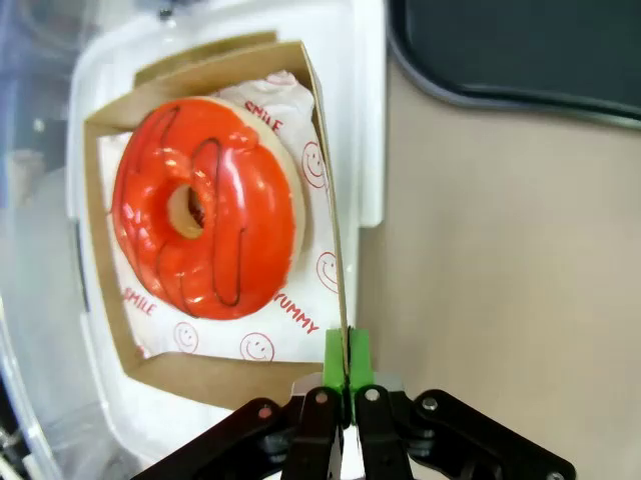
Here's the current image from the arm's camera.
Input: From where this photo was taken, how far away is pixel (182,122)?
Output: 0.121 m
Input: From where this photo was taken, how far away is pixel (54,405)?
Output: 0.275 m
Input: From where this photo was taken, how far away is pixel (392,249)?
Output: 0.241 m
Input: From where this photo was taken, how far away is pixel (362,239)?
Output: 0.246 m
